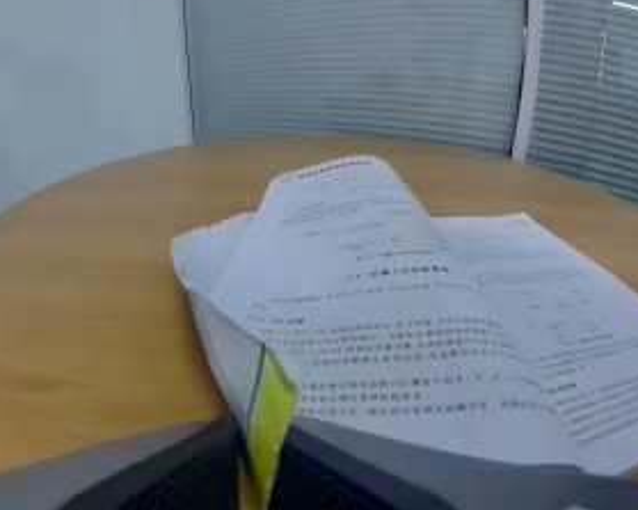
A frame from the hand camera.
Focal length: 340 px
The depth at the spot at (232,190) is 428 millimetres.
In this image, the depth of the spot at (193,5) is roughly 1020 millimetres.
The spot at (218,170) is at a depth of 522 millimetres.
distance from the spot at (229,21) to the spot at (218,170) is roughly 817 millimetres
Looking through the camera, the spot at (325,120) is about 1017 millimetres away.
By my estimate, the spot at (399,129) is 936 millimetres from the camera.
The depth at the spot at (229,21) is 998 millimetres.
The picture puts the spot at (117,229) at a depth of 309 millimetres.
